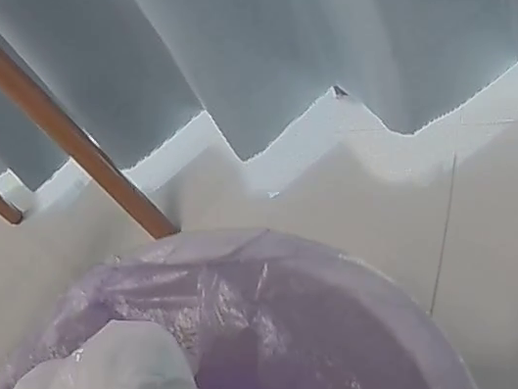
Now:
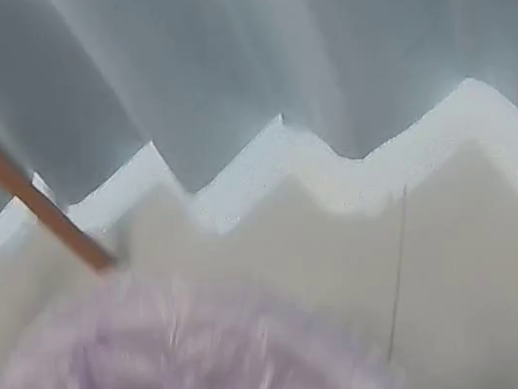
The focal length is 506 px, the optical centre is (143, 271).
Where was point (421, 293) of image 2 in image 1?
[462, 267]
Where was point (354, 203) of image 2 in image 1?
[404, 173]
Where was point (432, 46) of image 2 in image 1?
[486, 24]
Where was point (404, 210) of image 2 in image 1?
[451, 185]
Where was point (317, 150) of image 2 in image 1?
[369, 122]
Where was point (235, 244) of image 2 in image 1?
[283, 210]
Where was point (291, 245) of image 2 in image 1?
[337, 214]
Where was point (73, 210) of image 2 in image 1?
[128, 170]
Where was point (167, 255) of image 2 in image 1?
[218, 217]
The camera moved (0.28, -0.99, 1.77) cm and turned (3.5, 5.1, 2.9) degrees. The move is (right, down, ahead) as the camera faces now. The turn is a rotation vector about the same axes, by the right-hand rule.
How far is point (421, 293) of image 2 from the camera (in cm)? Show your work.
Match in image 1: (462, 267)
Lens distortion: too large to triangulate
Depth by eye ≈ 39.4 cm
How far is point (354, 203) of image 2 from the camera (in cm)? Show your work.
Match in image 1: (404, 173)
Lens distortion: too large to triangulate
Depth by eye ≈ 48.3 cm
